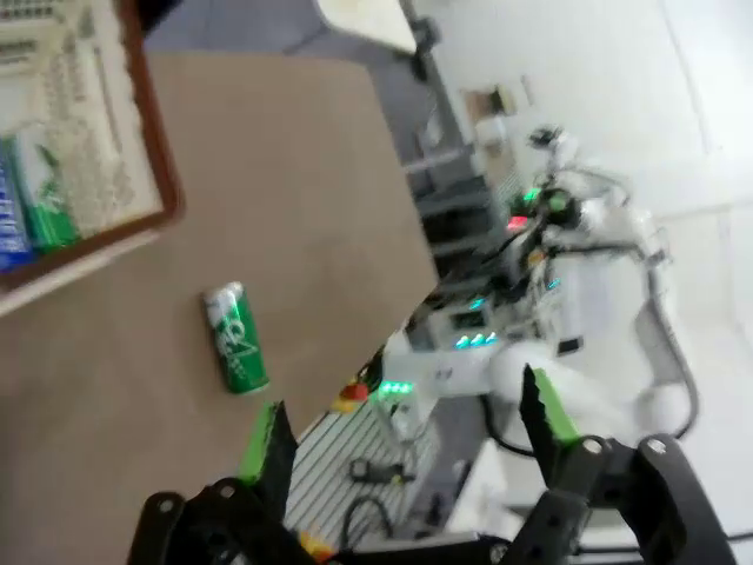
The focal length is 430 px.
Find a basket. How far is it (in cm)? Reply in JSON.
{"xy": [74, 75], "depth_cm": 27.8}
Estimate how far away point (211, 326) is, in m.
0.51
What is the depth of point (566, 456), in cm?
9.5
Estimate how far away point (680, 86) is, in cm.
292.4
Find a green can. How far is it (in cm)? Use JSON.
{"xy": [228, 311], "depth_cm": 48.6}
